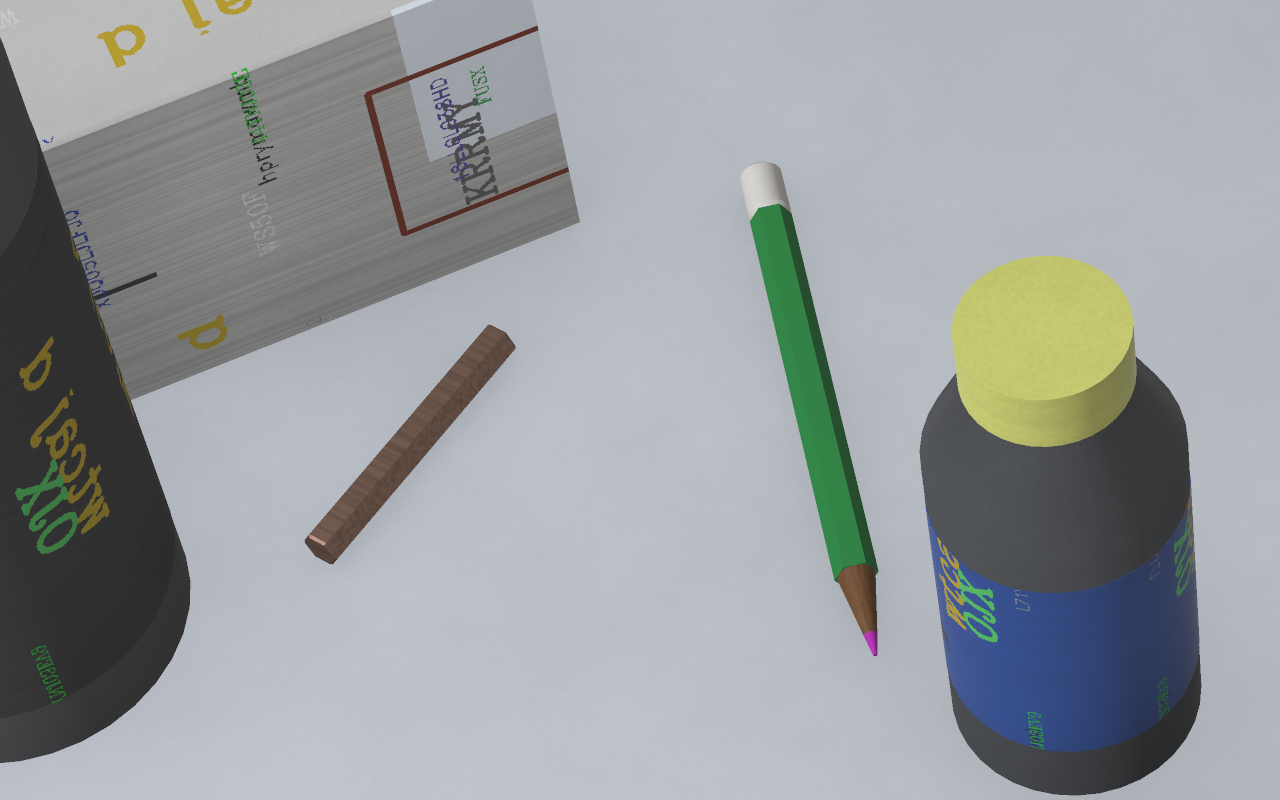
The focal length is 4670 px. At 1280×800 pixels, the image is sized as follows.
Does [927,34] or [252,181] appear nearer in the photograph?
[252,181]

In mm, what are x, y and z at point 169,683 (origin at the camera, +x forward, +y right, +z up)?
(885, -89, -54)

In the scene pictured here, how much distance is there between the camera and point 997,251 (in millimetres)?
922

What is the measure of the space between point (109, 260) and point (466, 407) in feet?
0.250

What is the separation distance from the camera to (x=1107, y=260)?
0.917 m

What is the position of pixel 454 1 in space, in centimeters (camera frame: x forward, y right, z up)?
(87.7, -3.5, 7.5)

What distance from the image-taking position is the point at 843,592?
87.3 cm

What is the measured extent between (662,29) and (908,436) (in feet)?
0.390

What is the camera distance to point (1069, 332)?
77.0 cm

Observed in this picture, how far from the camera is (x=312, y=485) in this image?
0.909 m

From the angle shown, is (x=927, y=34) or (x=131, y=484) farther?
(x=927, y=34)

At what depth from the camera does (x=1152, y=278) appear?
91.3cm

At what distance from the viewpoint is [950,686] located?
85.2cm

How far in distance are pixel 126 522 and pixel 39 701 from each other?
39 millimetres

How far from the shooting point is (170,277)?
90.4cm

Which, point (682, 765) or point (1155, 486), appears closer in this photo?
point (1155, 486)

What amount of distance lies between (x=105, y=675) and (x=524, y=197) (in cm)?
13.2
